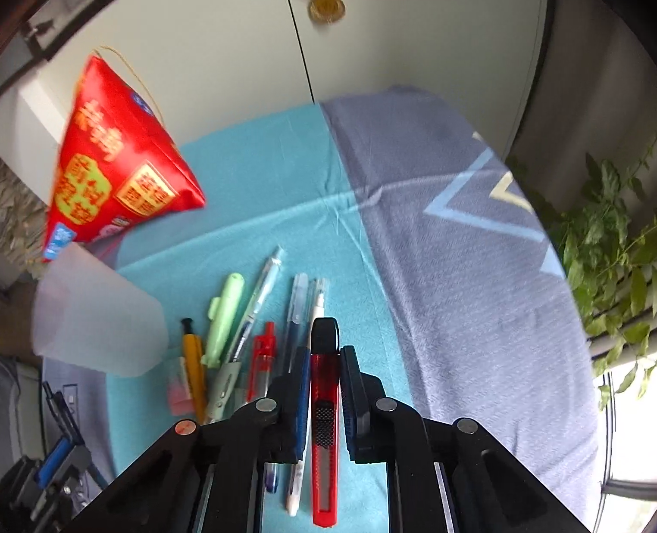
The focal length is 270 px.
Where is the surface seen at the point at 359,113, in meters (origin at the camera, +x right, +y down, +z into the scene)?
(0.035, -0.173, 0.264)

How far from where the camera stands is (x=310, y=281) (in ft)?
0.584

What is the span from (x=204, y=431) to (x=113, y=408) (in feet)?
0.612

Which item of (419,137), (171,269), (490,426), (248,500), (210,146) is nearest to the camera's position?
(248,500)

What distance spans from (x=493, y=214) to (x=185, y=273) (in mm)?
256

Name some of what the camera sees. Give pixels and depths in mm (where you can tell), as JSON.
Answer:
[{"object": "red pouch", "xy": [111, 172], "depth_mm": 160}, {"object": "window", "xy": [637, 421]}]

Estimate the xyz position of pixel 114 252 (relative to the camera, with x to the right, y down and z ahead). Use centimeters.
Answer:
(-24.0, -2.1, 22.9)

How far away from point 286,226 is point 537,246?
0.203 m

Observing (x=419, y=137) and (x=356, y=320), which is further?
(x=419, y=137)

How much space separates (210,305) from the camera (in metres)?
0.180

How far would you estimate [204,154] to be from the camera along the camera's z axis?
275 mm

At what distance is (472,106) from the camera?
483 mm

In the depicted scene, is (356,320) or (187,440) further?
(356,320)

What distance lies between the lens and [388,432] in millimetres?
69

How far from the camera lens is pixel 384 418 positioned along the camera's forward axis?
71mm

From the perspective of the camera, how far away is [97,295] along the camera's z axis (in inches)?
4.35

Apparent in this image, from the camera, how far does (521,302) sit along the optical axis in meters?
0.149

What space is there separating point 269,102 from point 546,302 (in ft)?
1.806
